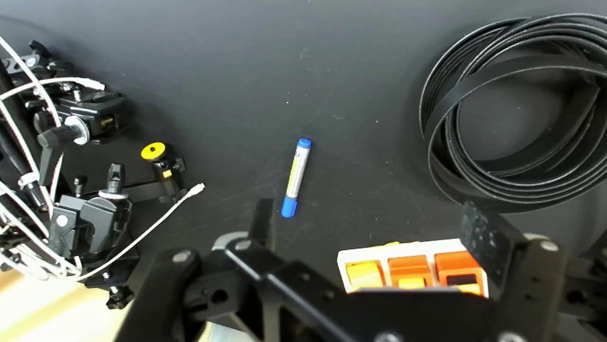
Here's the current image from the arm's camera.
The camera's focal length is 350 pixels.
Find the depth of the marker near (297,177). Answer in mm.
496 mm

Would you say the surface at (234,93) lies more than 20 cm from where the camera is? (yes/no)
yes

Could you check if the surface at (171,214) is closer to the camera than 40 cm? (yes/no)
no

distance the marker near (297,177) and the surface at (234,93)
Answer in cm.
14.4 cm

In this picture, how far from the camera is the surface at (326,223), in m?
0.544 m

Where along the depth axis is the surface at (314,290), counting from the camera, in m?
0.087 m

